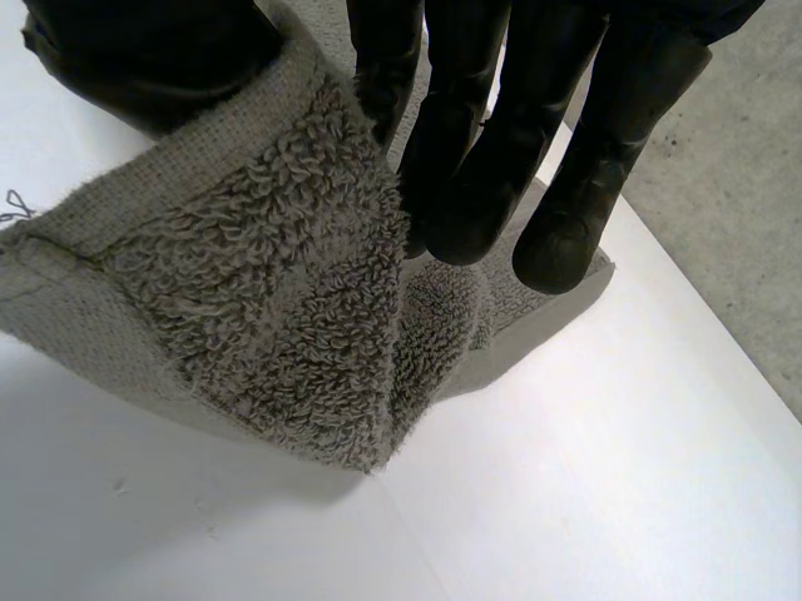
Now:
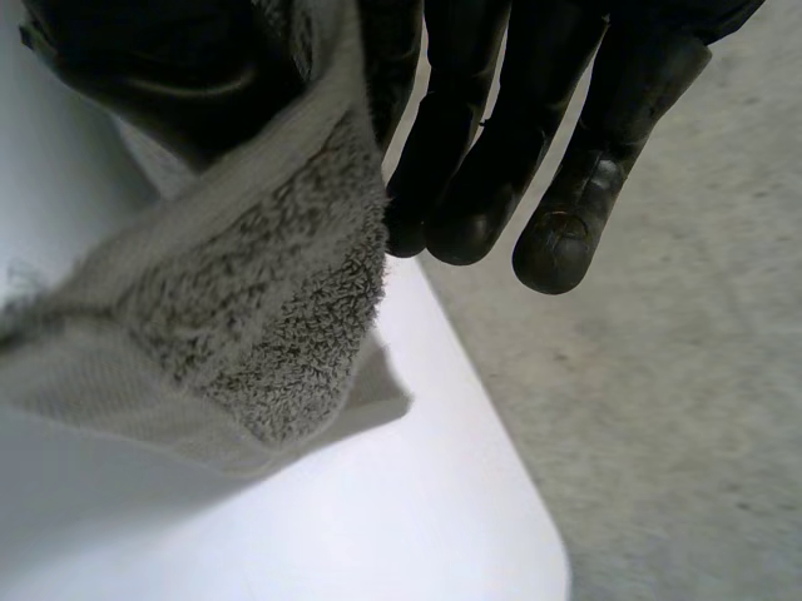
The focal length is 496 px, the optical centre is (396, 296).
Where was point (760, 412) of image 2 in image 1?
out of view
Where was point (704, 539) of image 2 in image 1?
out of view
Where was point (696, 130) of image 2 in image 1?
out of view
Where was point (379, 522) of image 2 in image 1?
[675, 449]
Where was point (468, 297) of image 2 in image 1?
[687, 220]
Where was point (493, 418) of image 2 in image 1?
[738, 352]
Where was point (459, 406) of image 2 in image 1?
[704, 337]
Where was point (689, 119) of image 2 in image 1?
out of view
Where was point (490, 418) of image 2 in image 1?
[736, 352]
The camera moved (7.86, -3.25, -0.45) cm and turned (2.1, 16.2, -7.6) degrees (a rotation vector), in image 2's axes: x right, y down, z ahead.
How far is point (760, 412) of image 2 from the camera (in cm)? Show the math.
Match in image 1: out of view, so can't triangulate
Depth: about 53.2 cm
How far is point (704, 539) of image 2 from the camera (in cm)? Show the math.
Match in image 1: out of view, so can't triangulate
Depth: about 56.9 cm
